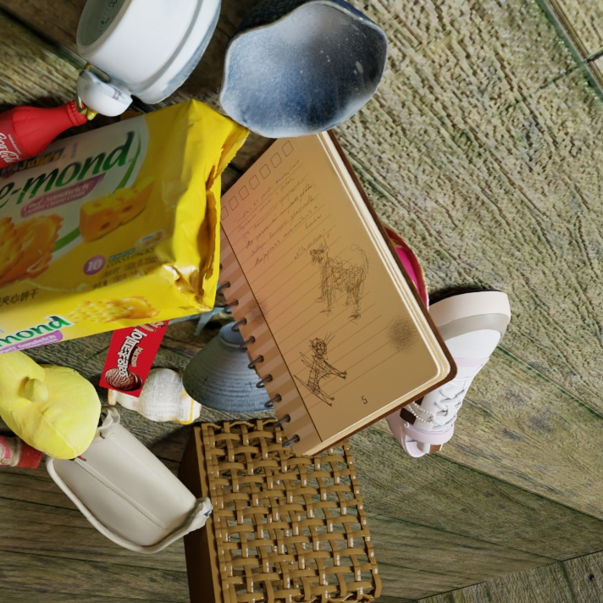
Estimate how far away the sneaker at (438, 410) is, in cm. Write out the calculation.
Edge pixels: (495, 290), (410, 456)
Actual size parallel to the image plane ≈ 22.2 cm
Apparent size = √((495 − 410)² + (456 − 290)²) = 186 px
Focal length ≈ 780 px
Depth = focal length × actual size ÷ apparent size = 780 × 22.2 ÷ 186 = 93.1 cm
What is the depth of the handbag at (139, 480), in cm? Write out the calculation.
Edge pixels: (97, 428), (201, 527)
Actual size parallel to the image plane ≈ 18.5 cm
Apparent size = √((201 − 97)² + (527 − 428)²) = 144 px
Depth = focal length × actual size ÷ apparent size = 780 × 18.5 ÷ 144 = 100.2 cm
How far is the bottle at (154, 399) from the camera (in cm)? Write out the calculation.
Edge pixels: (108, 396), (201, 406)
Actual size parallel to the image plane ≈ 11.1 cm
Apparent size = √((201 − 108)² + (406 − 396)²) = 94 px
Depth = focal length × actual size ÷ apparent size = 780 × 11.1 ÷ 94 = 92.1 cm
